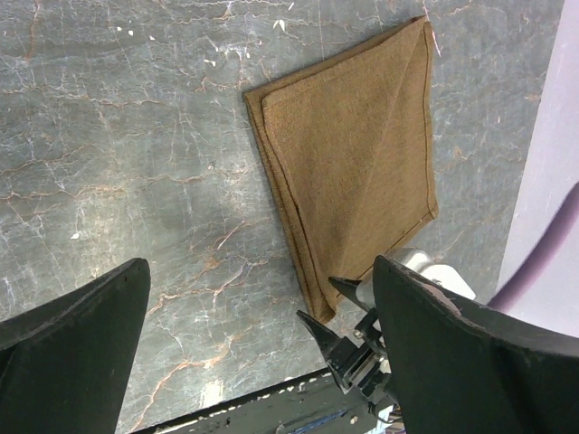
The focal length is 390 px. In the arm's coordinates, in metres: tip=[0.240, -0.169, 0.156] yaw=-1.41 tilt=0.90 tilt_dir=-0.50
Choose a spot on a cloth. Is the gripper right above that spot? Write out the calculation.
Cloth: at (338, 117)
Going straight down, the gripper lands at: (126, 209)
Gap right in the picture ≈ 0.195 m
Gap up in the picture ≈ 0.064 m
Picture right, in the arm's axes = (cos(yaw), sin(yaw)) = (cos(-1.41), sin(-1.41)) = (0.160, -0.987)
Picture up, in the arm's axes = (-sin(yaw), cos(yaw)) = (0.987, 0.160)
Move = gap right × picture right + gap up × picture up = 0.195 × (0.160, -0.987) + 0.064 × (0.987, 0.160) = (0.094, -0.182) m
Target = tip + move = (0.240, -0.169) + (0.094, -0.182) = (0.334, -0.351) m
Length of the move = √(0.094² + (-0.182)²) = 0.205 m
Lined up (within 0.02 m)? 0.205 ≥ 0.02, so no
